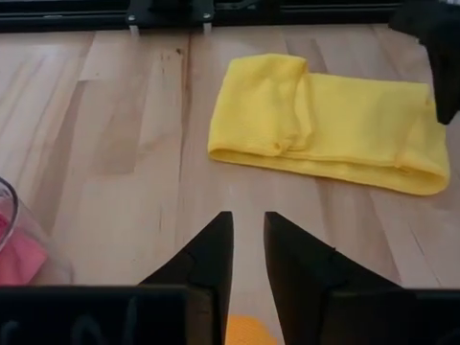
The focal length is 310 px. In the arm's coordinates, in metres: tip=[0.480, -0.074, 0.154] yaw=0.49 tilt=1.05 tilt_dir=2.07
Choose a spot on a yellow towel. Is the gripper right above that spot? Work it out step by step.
Yellow towel: at (329, 121)
Spot straight below the gripper: (243, 327)
Offset right in the image ≈ 0.097 m
Offset up in the image ≈ 0.200 m
Image right, in the arm's axes = (cos(yaw), sin(yaw)) = (cos(0.49), sin(0.49)) = (0.882, 0.471)
Image up, in the arm's axes = (-sin(yaw), cos(yaw)) = (-0.471, 0.882)
Move = offset right × image right + offset up × image up = 0.097 × (0.882, 0.471) + 0.200 × (-0.471, 0.882) = (-0.009, 0.222) m
Target = tip + move = (0.480, -0.074) + (-0.009, 0.222) = (0.471, 0.148) m
Distance to move = √((-0.009)² + 0.222²) = 0.222 m
Lined up (within 0.02 m)? 0.222 ≥ 0.02, so no
